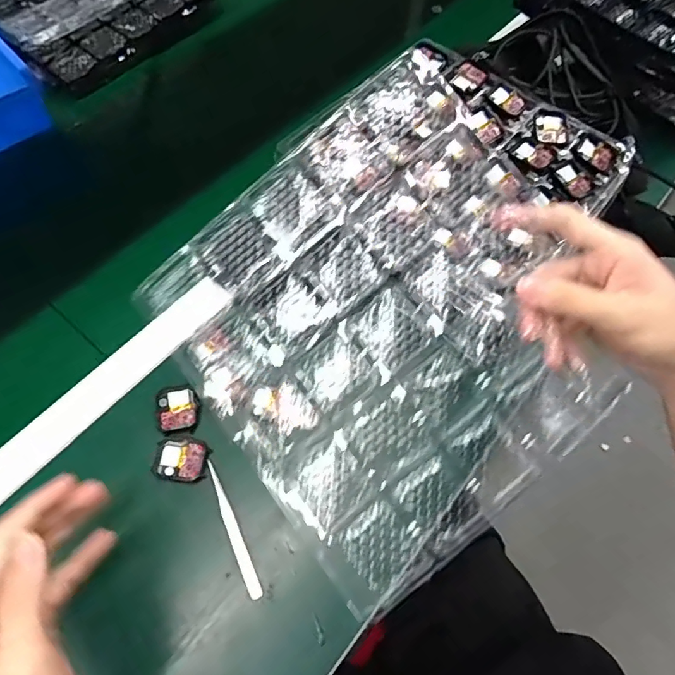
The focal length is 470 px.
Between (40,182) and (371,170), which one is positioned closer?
(371,170)

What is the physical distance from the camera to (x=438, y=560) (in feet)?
1.026

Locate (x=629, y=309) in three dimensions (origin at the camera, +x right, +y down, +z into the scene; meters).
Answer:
(0.190, -0.018, 0.309)

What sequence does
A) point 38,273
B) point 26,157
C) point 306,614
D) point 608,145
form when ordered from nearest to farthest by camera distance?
point 306,614 < point 608,145 < point 26,157 < point 38,273

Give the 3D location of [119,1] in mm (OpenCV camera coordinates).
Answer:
(-309, -475, 671)

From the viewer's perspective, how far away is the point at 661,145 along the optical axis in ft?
2.156

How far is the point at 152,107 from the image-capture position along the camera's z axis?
794 mm

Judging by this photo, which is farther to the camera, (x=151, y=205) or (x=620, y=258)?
(x=151, y=205)

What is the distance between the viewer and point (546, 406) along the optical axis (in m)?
0.332

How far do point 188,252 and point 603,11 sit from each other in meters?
0.613

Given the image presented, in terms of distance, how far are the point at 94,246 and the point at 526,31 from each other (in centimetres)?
75.6

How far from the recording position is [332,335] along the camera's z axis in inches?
13.48

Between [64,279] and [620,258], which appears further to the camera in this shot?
[64,279]

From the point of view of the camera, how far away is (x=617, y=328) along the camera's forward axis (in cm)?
31.3

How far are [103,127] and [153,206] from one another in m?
0.146

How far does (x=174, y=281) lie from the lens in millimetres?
353

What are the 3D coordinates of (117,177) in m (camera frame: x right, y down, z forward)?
(-0.383, -0.279, 0.826)

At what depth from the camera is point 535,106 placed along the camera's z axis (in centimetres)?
52.1

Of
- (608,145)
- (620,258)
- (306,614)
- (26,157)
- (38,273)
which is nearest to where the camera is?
(620,258)

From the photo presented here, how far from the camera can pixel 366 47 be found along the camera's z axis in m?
1.309

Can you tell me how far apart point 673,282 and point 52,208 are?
882 millimetres

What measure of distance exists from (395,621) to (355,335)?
0.320m

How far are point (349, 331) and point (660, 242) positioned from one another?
0.414m
